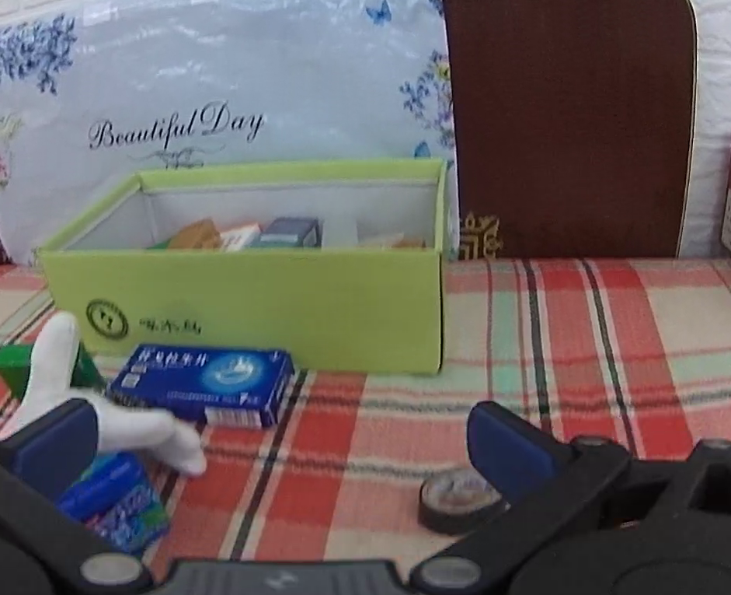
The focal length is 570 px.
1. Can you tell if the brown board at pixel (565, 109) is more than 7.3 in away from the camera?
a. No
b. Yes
b. Yes
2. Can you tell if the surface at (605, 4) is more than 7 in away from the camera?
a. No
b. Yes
b. Yes
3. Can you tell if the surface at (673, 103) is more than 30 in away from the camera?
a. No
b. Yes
a. No
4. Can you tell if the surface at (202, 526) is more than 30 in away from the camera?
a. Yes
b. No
b. No
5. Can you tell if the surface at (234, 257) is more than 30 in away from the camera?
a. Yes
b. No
b. No
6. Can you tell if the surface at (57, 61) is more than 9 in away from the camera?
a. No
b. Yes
b. Yes
